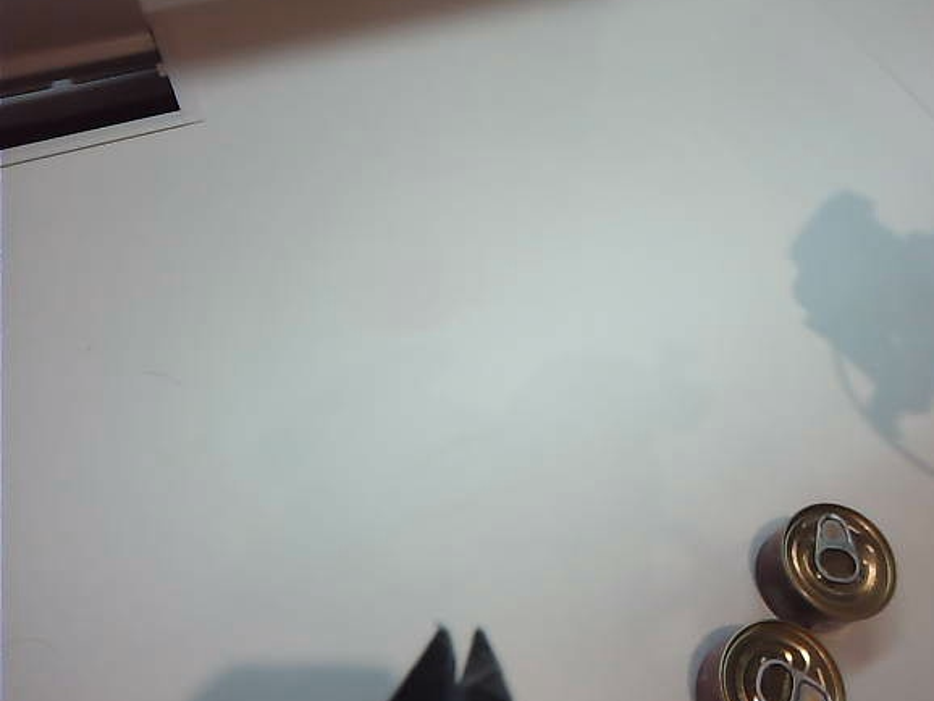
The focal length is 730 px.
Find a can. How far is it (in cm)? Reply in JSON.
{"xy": [769, 685], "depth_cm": 30.9}
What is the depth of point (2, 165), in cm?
44.8
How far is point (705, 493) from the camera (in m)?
0.39
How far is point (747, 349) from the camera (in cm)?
43.8
